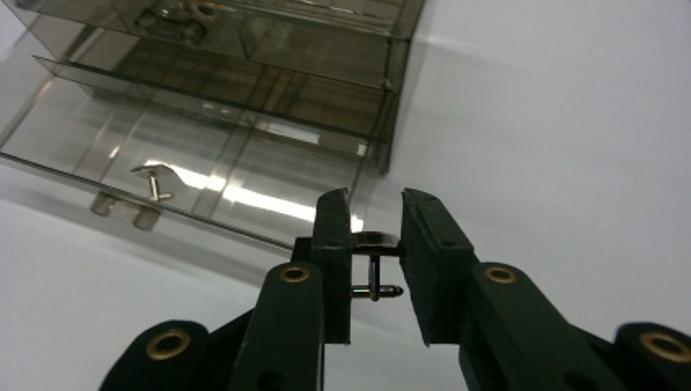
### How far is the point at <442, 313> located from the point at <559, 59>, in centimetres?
Around 27.8 centimetres, point to point.

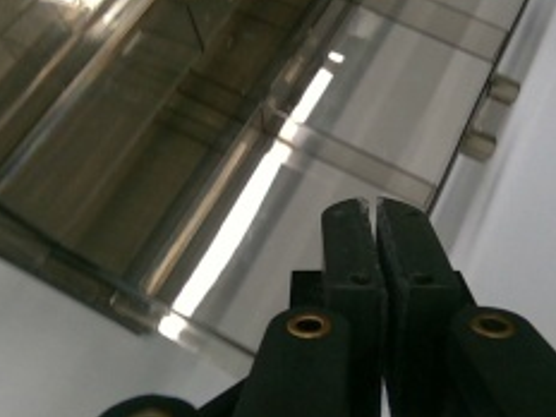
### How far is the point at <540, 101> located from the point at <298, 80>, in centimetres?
Around 11.0 centimetres, point to point.

